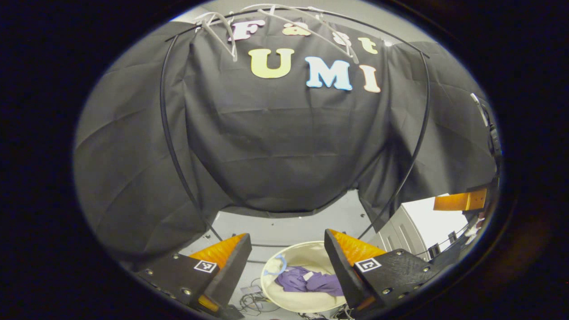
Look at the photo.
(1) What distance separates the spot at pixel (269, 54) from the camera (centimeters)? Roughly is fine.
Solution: 79 cm
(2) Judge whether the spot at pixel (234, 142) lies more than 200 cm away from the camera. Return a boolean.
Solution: False
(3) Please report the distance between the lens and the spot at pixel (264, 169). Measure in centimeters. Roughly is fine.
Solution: 110 cm
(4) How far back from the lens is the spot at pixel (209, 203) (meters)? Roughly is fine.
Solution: 1.11 m
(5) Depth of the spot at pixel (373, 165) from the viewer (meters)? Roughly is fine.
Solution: 1.16 m
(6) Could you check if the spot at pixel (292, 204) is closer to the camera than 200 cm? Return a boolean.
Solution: True
